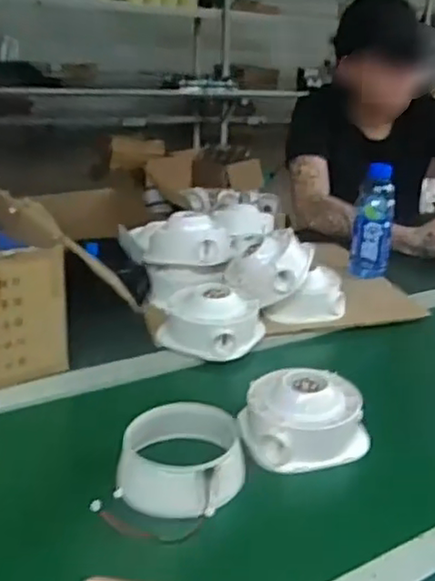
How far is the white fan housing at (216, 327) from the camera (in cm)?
93.6
